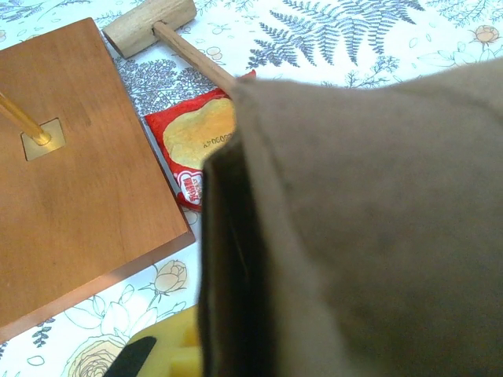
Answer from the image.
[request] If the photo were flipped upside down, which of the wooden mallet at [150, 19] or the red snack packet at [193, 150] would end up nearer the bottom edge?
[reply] The wooden mallet.
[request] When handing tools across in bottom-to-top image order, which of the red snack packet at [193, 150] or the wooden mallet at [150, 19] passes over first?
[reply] The red snack packet.
